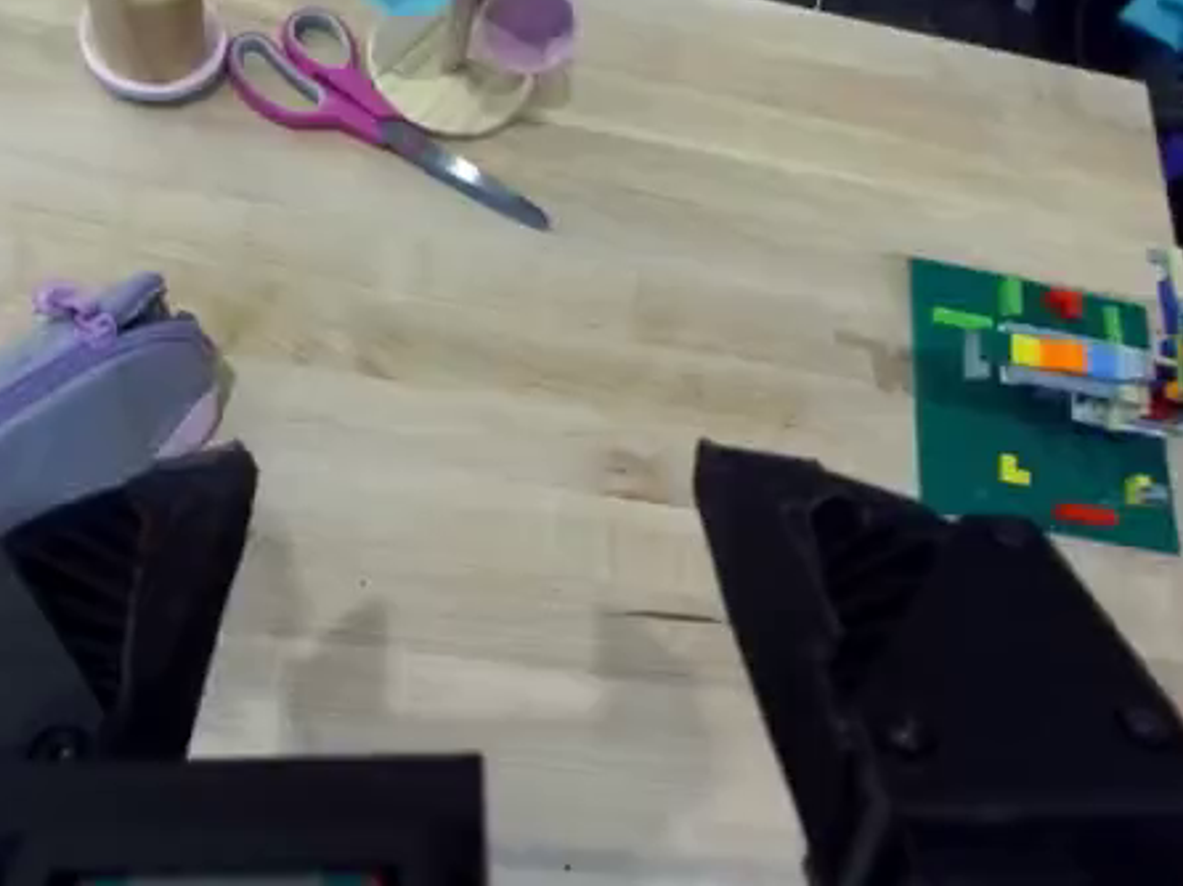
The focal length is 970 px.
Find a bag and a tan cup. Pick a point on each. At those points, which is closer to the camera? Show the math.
Bag: at (94, 399), depth ≈ 39.1 cm
Tan cup: at (147, 25), depth ≈ 49.8 cm
Comparison: 39.1 < 49.8
Answer: bag
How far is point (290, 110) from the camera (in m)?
0.55
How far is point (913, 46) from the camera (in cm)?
66.7
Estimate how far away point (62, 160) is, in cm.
52.5
